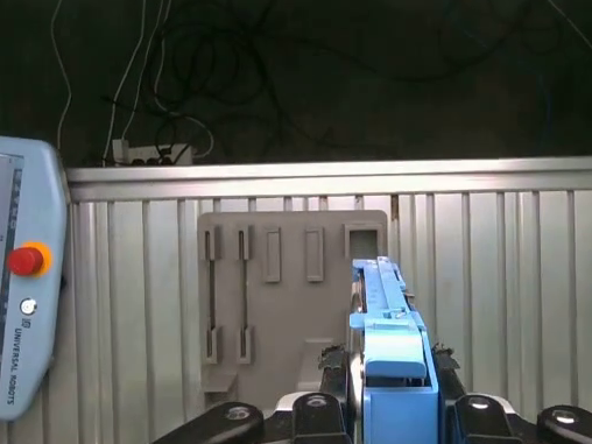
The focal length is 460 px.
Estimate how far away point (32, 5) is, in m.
1.361
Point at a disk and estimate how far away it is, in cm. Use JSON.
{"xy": [388, 316], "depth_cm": 16.3}
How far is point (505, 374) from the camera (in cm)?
51.6
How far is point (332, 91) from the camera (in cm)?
133.2
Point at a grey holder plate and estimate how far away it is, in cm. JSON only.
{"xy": [287, 304], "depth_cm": 50.7}
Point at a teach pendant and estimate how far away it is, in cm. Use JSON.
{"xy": [13, 293], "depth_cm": 47.5}
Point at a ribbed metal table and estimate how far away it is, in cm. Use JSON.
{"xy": [561, 293], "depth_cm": 51.7}
